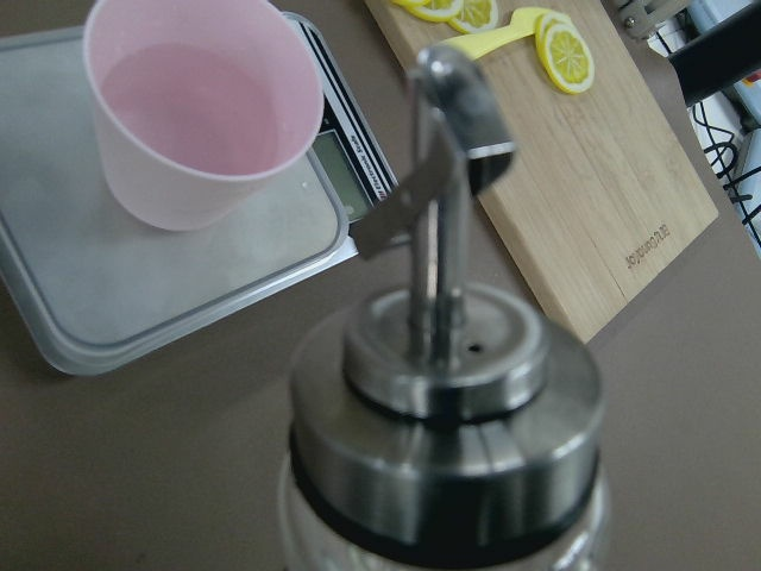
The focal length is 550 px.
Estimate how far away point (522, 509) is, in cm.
15.2
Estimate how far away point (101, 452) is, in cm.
24.4
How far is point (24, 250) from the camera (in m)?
0.215
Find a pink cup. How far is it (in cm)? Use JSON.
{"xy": [207, 88], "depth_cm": 23.2}
